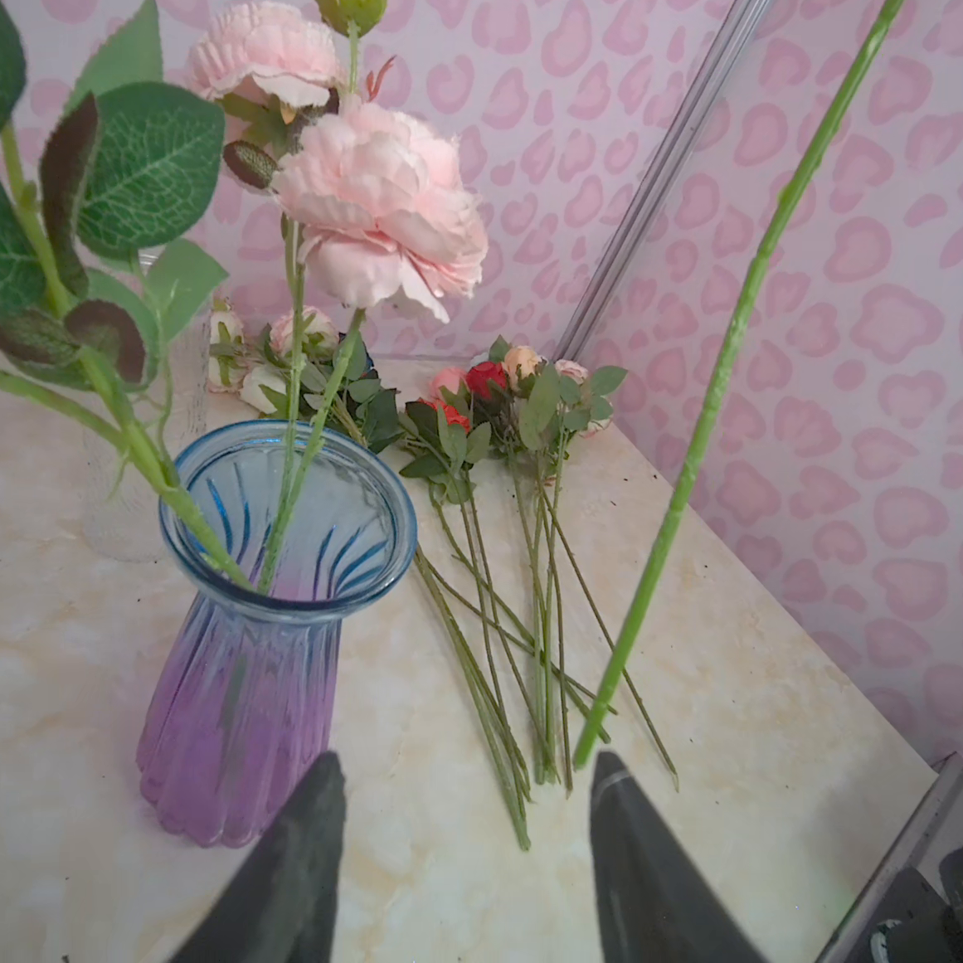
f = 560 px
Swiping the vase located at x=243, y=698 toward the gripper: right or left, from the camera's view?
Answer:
right
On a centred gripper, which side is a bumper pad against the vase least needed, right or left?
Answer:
right
